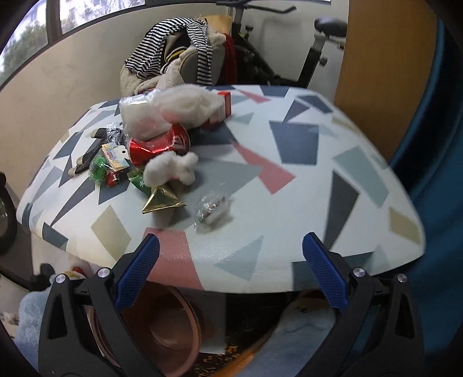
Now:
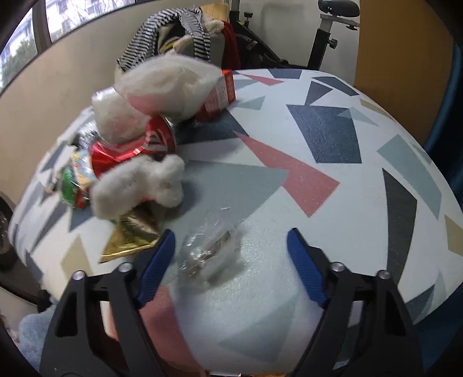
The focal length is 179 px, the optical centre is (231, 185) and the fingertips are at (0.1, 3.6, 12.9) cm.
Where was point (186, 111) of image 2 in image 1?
[197, 123]
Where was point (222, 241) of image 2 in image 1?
[220, 202]
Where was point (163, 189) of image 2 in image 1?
[185, 172]
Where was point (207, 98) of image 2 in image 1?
[212, 114]
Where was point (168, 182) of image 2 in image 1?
[188, 168]
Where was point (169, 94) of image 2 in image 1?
[189, 113]
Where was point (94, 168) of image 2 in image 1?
[131, 157]
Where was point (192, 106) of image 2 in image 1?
[202, 121]
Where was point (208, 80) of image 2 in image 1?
[216, 106]
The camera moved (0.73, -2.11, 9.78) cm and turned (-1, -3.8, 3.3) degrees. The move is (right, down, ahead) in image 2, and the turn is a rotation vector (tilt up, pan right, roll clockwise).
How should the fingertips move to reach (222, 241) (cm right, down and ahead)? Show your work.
In image 1: (220, 202)
Lens distortion: small
Without the rotation = (220, 202) rotated by (1, 3.8, -3.3) degrees = (233, 199)
Shift in y = 199 - 241 = -42 px
Pixels from centre = 199 - 185 = 14 px
Depth = (focal length × move down - pixels from centre × move ahead) / shift = (179 × (-2.11) - 14 × 9.78) / (-42) = (-377.69 - 136.92) / (-42) = -514.61 / (-42) = 12.3 cm
Right of the camera ≈ -0.7 cm
Down from the camera ≈ 4.0 cm
From the fingertips = (right, down, depth) - fingertips = (-0.7, 4.0, 12.3) - (0.1, 3.6, 12.9) = (-0.8, 0.4, -0.6) cm
Would closing now pinch that exact spot? yes
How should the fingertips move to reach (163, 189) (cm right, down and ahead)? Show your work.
In image 1: (185, 172)
Lens distortion: small
Without the rotation = (185, 172) rotated by (1, 3.8, -3.3) degrees = (197, 171)
Shift in x = 197 - 163 = 34 px
Pixels from centre = 197 - 231 = -34 px
Depth = (focal length × move right - pixels from centre × move ahead) / shift = (179 × 0.73 - (-34) × 9.78) / 34 = (130.67 - (-332.52)) / 34 = 463.19 / 34 = 13.6 cm
Right of the camera ≈ -5.5 cm
Down from the camera ≈ 0.3 cm
From the fingertips = (right, down, depth) - fingertips = (-5.5, 0.3, 13.6) - (0.1, 3.6, 12.9) = (-5.6, -3.3, 0.7) cm
Would closing now pinch that exact spot? no
